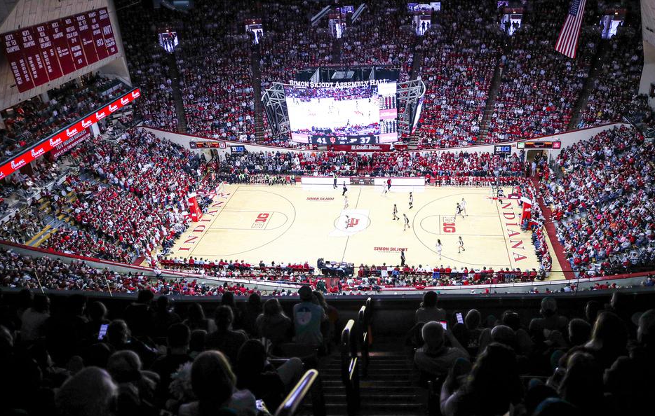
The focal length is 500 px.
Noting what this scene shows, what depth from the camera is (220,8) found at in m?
41.5

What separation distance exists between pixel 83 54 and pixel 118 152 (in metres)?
6.11

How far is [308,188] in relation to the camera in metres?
33.4

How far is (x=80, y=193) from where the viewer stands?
27859 millimetres

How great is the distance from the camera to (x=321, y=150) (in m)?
35.1

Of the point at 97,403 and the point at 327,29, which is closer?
the point at 97,403

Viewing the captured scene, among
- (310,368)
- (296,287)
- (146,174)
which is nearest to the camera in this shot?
(310,368)

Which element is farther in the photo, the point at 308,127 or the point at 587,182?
the point at 308,127

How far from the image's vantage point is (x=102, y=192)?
1120 inches

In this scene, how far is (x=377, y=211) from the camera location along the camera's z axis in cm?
2963

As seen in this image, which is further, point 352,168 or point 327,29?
point 327,29

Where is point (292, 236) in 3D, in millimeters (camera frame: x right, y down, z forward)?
(-1903, 1569, 27557)

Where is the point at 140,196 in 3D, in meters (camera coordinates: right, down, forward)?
(-10.91, -0.67, 29.52)

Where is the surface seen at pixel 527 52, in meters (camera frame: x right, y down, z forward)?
(14.50, -11.34, 35.78)

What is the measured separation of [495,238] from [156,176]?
20548 mm

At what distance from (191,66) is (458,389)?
40.2 m

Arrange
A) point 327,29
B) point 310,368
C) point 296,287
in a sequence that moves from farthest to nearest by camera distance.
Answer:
point 327,29 → point 296,287 → point 310,368

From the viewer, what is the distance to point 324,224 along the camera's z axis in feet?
93.7

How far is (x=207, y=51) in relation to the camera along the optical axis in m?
40.3

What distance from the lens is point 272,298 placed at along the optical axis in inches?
245

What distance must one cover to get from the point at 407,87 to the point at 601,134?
1233 cm

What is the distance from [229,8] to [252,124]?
11223mm

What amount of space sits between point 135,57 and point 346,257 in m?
25.9
